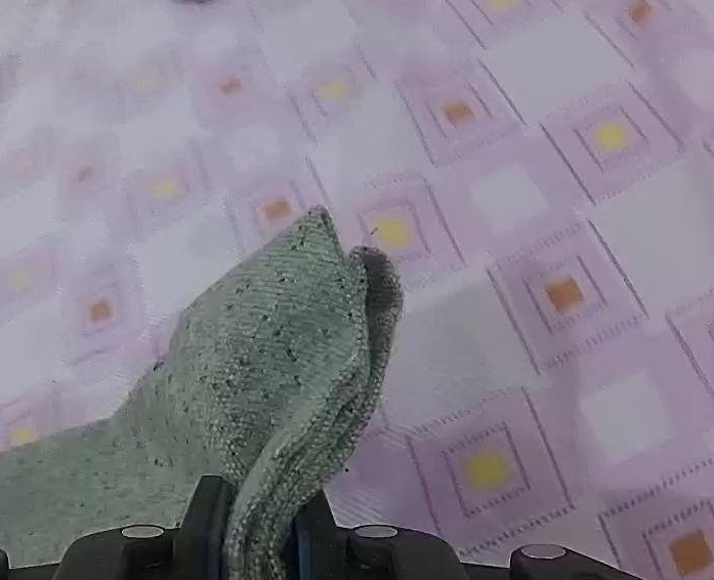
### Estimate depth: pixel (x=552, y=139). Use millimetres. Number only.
250

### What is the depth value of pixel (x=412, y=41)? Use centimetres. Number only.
30.2

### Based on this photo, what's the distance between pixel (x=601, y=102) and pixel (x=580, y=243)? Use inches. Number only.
2.3

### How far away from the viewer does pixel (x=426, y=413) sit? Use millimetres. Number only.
214

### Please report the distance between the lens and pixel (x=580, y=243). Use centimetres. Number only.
22.6

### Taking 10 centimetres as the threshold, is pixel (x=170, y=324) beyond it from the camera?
Yep

